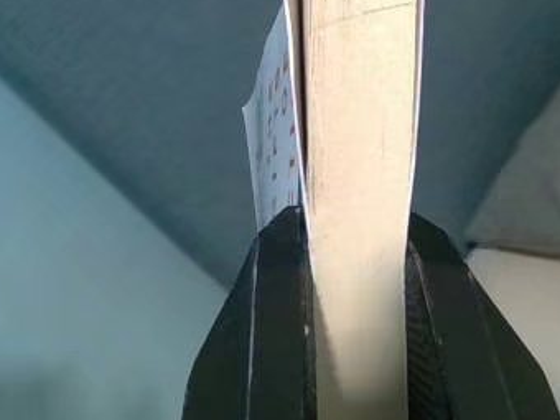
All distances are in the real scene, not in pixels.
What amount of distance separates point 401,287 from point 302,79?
0.102 feet

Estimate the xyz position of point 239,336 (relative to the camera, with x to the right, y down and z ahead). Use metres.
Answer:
(-0.004, 0.013, 0.075)

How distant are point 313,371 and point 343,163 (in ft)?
0.091

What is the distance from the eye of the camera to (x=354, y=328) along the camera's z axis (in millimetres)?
84

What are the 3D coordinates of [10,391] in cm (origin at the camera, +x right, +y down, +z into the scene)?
(-18.7, 12.4, 49.2)

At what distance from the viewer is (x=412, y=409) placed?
0.266 feet

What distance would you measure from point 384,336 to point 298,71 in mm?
37

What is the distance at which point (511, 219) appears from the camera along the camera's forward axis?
521 mm

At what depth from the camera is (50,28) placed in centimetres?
35.8

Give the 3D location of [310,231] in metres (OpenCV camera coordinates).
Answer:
(0.004, 0.003, 0.086)

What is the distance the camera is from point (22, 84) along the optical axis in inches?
14.58

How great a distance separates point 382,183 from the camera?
0.087 metres

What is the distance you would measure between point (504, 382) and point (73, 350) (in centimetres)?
47.9

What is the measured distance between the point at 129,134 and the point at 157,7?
76 millimetres

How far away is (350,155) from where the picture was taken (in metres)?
0.087

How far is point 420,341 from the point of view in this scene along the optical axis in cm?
7.8

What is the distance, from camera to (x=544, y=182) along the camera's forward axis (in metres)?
0.488

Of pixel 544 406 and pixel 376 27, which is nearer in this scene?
pixel 544 406

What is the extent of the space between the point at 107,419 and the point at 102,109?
0.267 metres
